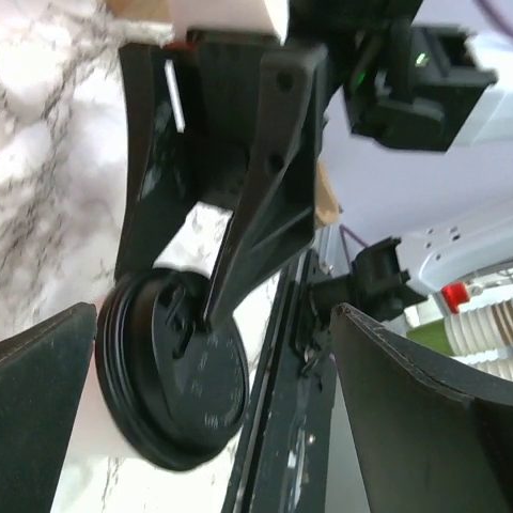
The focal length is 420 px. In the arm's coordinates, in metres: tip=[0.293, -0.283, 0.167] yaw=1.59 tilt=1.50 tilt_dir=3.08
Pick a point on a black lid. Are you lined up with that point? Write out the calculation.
Black lid: pixel (173, 378)
Going straight down, the gripper lands at: (163, 332)
Error right in the picture ≈ 0.009 m
Error up in the picture ≈ -0.015 m
Picture right, in the arm's axes = (cos(yaw), sin(yaw)) = (cos(1.59), sin(1.59)) = (-0.019, 1.000)
Picture up, in the arm's axes = (-sin(yaw), cos(yaw)) = (-1.000, -0.019)
Move = error right * picture right + error up * picture up = 0.009 * (-0.019, 1.000) + (-0.015) * (-1.000, -0.019) = (0.015, 0.009) m
New position = tip + move = (0.293, -0.283) + (0.015, 0.009) = (0.308, -0.274) m
Length of the move = sqrt(0.015^2 + 0.009^2) = 0.017 m
Lined up (within 0.02 m)? 0.017 < 0.02, so yes
